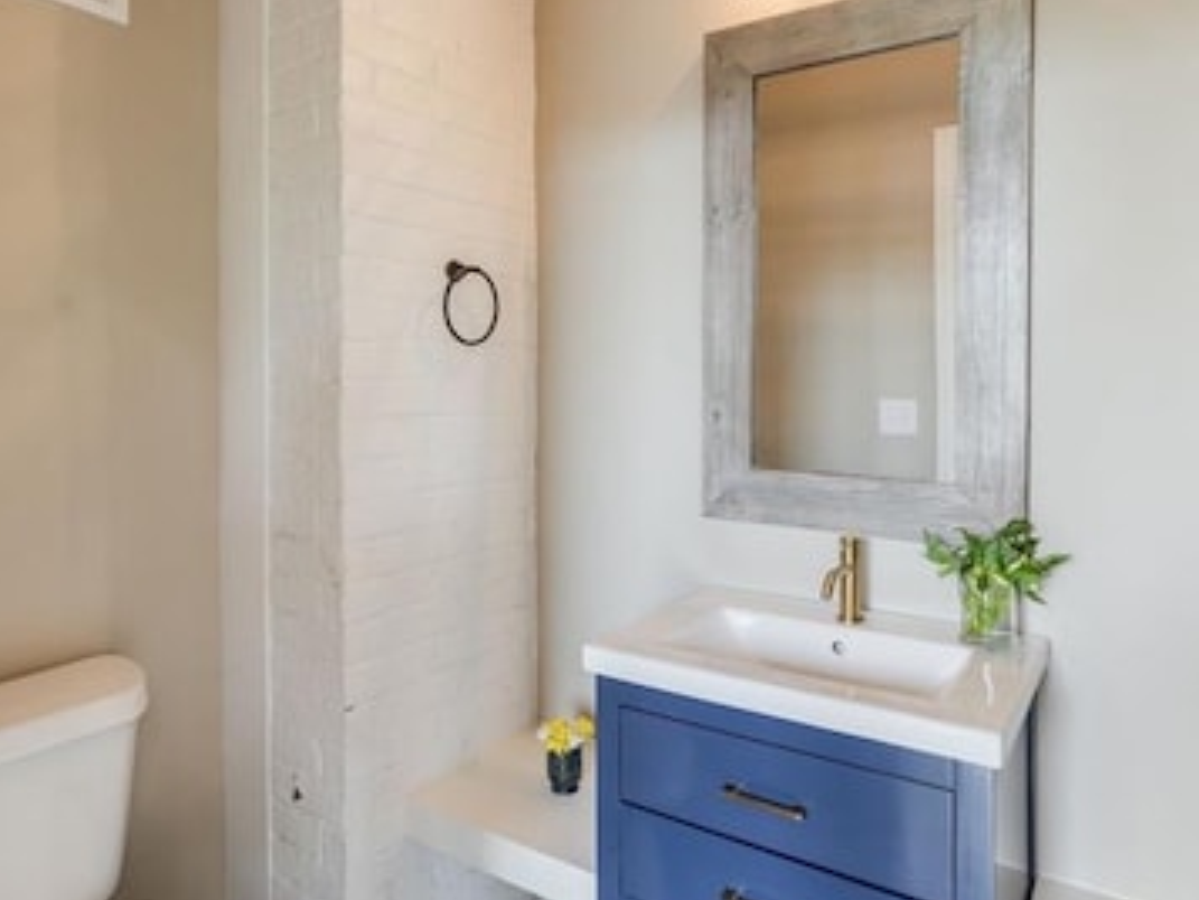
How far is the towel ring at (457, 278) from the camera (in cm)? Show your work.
Edge pixels: (471, 262), (471, 347)
True span ≈ 17.8 cm
Span in pixels = 347 - 262 = 85 px
Focal length ≈ 870 px
Distance = focal length * true span / span in pixels = 870 * 17.8 / 85 = 182.2 cm
